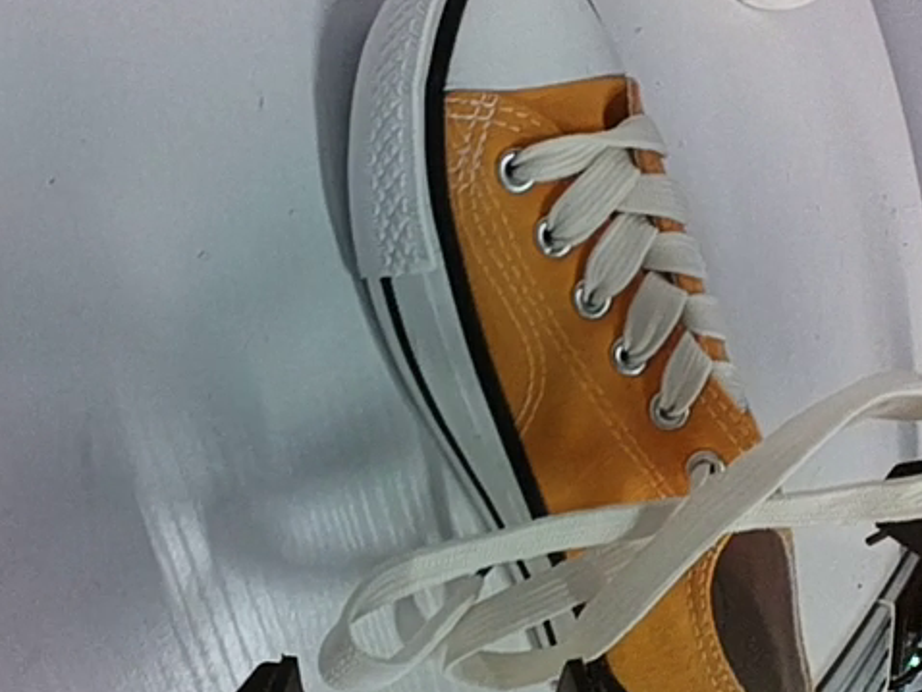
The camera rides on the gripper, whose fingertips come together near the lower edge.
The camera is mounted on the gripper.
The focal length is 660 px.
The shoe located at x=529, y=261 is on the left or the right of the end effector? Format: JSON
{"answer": "right"}
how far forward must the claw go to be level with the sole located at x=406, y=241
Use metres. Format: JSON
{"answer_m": 0.078}
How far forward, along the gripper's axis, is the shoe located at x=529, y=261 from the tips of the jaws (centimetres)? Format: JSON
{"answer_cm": 7.8}
